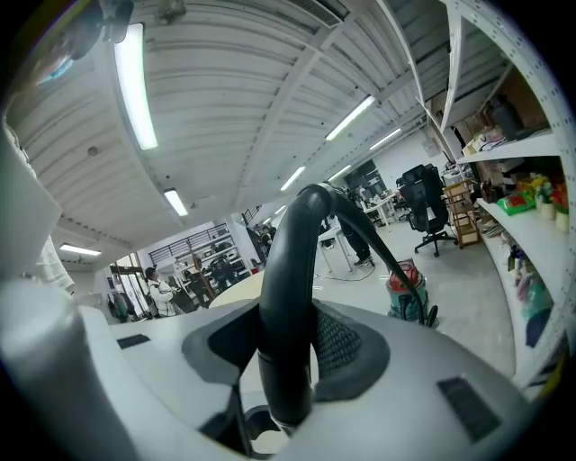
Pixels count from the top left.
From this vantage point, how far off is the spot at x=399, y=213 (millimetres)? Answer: 3771
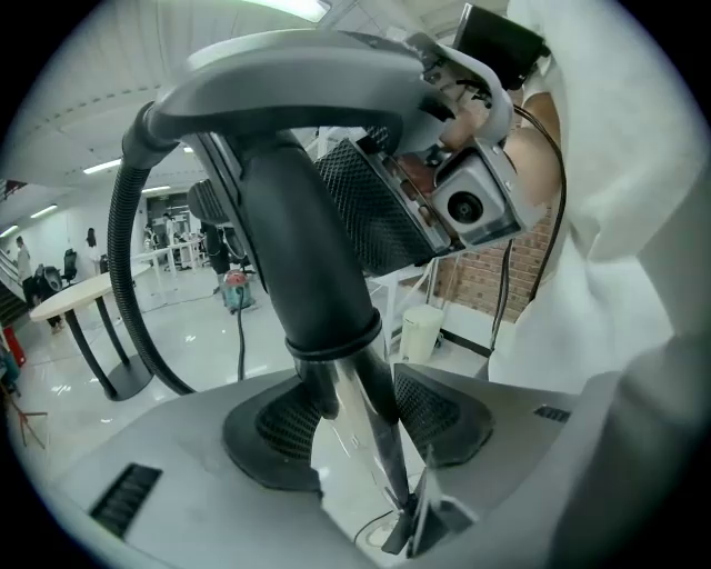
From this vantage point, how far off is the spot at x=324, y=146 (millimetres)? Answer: 1355
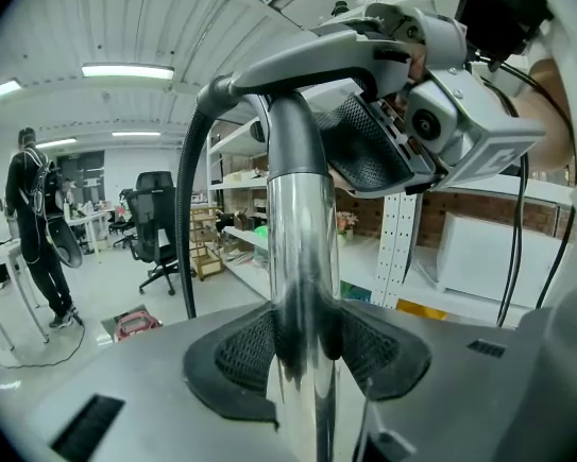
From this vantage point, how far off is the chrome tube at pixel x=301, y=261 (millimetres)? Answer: 81
